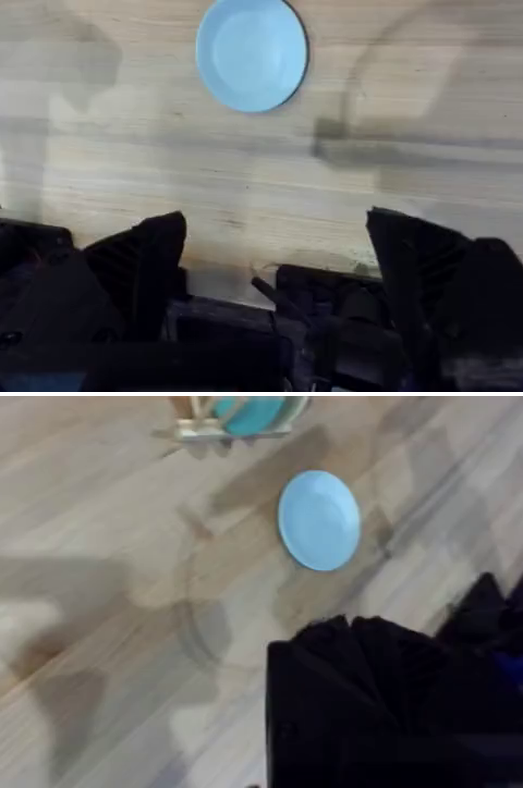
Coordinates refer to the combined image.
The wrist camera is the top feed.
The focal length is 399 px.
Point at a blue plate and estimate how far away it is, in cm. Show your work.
Position in the image: (251, 54)
Edge pixels: (195, 56), (308, 56)
Apparent span = 308 - 195 = 113 px
Actual span ≈ 11.7 cm
Depth = focal length × actual span / apparent span = 399 × 11.7 / 113 = 41.3 cm
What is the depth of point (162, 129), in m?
0.455
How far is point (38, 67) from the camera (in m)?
0.475
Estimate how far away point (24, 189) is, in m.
0.546
